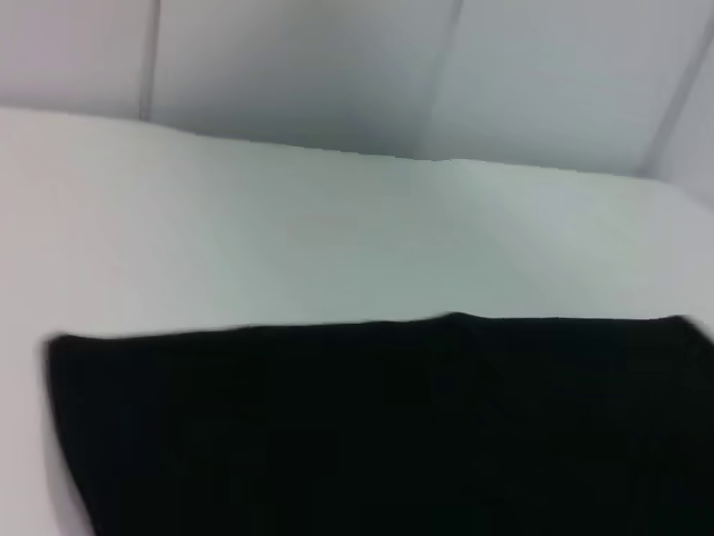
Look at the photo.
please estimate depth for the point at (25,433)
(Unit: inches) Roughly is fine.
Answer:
13 in
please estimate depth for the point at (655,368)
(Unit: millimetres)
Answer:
532 mm
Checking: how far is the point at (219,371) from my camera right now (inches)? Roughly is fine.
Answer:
16 in
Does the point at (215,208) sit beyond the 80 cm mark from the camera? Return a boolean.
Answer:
false
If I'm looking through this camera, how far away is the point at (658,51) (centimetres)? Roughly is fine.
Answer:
100 cm
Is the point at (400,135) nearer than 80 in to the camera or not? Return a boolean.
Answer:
true
